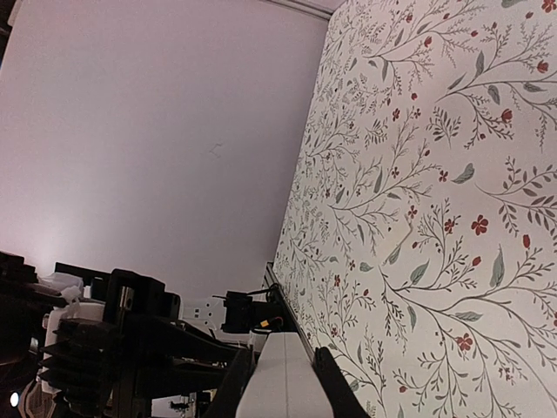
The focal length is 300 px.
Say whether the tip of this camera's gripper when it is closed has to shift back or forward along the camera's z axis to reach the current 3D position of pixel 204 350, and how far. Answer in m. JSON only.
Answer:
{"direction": "forward", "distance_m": 0.064}

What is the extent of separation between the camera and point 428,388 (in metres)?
0.211

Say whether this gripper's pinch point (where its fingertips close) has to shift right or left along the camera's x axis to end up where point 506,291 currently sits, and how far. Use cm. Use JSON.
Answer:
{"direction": "right", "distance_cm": 16.3}

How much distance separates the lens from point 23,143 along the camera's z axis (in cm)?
60.7

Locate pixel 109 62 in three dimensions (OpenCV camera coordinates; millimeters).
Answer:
(-449, -383, 629)

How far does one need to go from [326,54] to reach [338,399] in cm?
74.0

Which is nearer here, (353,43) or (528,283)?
(528,283)

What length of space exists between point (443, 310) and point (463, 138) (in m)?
0.156

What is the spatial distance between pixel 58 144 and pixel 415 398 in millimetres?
906

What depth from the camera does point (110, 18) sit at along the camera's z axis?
1.973ft

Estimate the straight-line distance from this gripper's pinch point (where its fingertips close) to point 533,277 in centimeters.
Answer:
18.0

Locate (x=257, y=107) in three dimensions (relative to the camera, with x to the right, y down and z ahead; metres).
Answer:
(-0.059, -0.260, 0.741)

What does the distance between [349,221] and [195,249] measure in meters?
0.488

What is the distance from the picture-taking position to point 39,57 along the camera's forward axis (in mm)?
569

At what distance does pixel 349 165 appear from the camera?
17.99 inches

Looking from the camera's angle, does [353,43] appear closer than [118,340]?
No

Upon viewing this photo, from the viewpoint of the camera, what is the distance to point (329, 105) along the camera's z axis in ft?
1.934

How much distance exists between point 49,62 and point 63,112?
6.50 inches

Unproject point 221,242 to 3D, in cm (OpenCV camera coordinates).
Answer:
(-15.8, 9.3, 79.0)

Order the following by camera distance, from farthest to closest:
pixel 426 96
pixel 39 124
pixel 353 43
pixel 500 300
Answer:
pixel 39 124 → pixel 353 43 → pixel 426 96 → pixel 500 300

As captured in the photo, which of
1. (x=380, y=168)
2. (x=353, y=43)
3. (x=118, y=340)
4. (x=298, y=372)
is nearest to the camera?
(x=298, y=372)

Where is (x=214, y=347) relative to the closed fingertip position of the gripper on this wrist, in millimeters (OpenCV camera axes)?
(-40, 30, 67)

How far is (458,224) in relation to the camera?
22.9 cm

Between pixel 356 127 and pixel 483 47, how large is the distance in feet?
0.844

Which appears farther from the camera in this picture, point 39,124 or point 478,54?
point 39,124

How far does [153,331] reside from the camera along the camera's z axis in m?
0.151

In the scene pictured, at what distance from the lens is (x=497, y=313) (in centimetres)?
17.0
